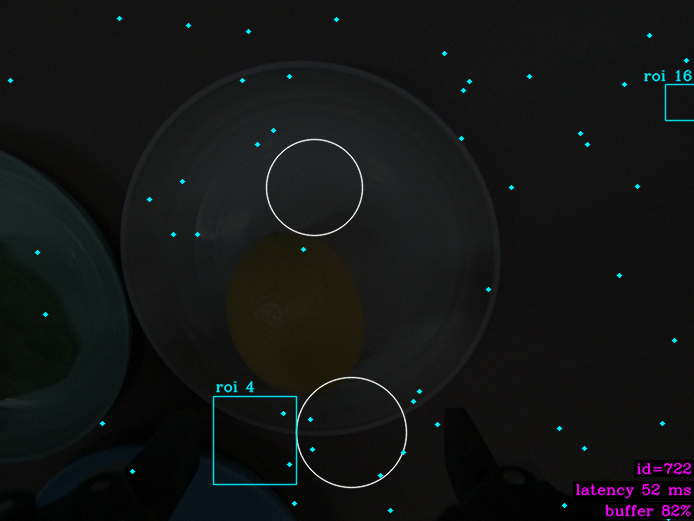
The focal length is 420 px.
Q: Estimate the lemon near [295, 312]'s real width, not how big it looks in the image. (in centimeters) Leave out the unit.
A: 6.4
